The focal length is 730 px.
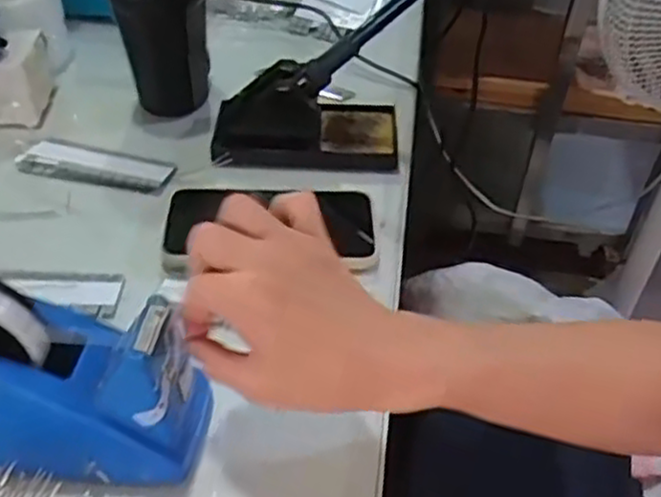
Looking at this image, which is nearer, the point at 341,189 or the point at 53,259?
the point at 53,259

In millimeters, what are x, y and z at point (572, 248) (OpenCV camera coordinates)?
(536, 0, 1628)

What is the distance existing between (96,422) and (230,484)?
0.277ft

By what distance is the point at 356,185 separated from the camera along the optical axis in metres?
0.611

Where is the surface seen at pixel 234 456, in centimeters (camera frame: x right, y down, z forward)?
(-5.6, 12.2, 43.2)

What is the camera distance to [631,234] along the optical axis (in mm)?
1535

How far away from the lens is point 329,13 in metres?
0.800

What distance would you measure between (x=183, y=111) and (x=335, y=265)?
361 millimetres

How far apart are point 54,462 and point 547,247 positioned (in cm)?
138.8

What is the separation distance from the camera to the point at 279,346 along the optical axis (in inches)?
13.47

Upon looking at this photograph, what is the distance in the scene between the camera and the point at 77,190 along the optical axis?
1.956 ft

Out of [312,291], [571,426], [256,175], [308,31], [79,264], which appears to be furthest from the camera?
[308,31]

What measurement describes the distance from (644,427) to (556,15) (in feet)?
3.892

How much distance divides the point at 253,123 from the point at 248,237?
10.65 inches

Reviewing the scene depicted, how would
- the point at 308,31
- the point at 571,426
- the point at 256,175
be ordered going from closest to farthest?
the point at 571,426 → the point at 256,175 → the point at 308,31

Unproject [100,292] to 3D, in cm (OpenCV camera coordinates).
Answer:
(-16.4, 3.1, 52.0)

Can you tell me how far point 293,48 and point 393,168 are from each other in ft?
0.771

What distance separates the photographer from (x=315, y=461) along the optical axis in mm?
441

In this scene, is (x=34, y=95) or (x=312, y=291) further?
(x=34, y=95)

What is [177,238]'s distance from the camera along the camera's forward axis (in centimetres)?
55.8

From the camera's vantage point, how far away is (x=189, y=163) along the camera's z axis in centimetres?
62.0

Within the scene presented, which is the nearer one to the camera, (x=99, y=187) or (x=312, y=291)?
(x=312, y=291)

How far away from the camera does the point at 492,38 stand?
1.491m
